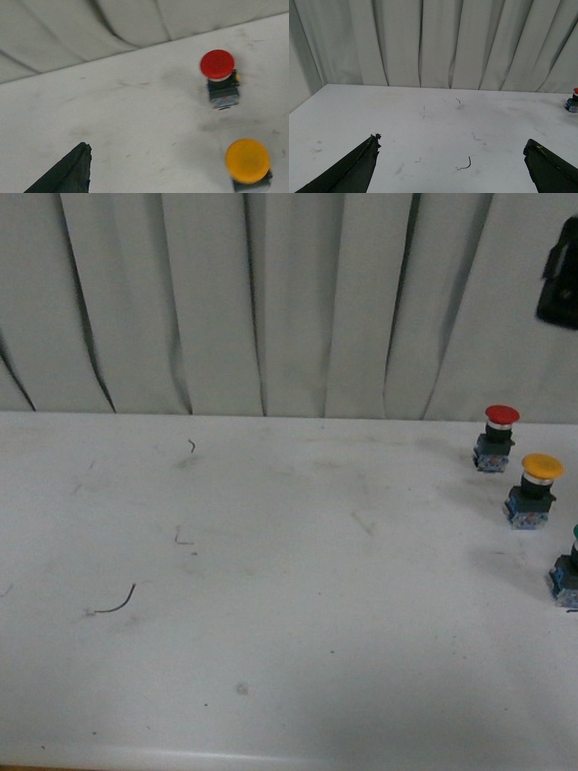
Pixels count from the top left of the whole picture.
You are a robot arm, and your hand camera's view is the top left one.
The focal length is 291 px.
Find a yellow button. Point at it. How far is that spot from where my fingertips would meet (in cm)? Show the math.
Where the fingertips would meet: at (196, 143), depth ≈ 10.0 cm
Yellow button: at (246, 161), depth ≈ 24.6 cm
Ahead = object depth - fingertip depth = 24.6 - 10.0 = 14.6 cm
Right of the fingertips ≈ 5.4 cm
Down from the fingertips ≈ 4.8 cm
Total distance = √(ahead² + right² + down²) = √(14.6² + 5.4² + 4.8²) = 16.3 cm
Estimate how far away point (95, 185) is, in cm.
35.2
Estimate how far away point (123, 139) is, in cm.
37.6
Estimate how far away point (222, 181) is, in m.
0.315
